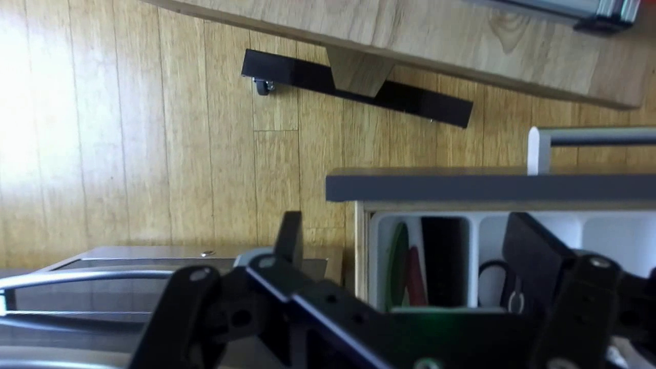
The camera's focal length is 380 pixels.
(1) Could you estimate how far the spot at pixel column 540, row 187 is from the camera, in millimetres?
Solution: Roughly 263 mm from the viewpoint.
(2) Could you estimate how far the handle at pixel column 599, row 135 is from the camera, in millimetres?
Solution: Roughly 314 mm from the viewpoint.
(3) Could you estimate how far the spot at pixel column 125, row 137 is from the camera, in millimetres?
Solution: Roughly 1203 mm from the viewpoint.
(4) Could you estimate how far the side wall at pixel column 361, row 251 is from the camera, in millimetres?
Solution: Roughly 327 mm from the viewpoint.
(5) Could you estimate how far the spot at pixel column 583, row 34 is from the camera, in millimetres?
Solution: Roughly 399 mm from the viewpoint.
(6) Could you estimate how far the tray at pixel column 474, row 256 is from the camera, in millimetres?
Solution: Roughly 351 mm from the viewpoint.
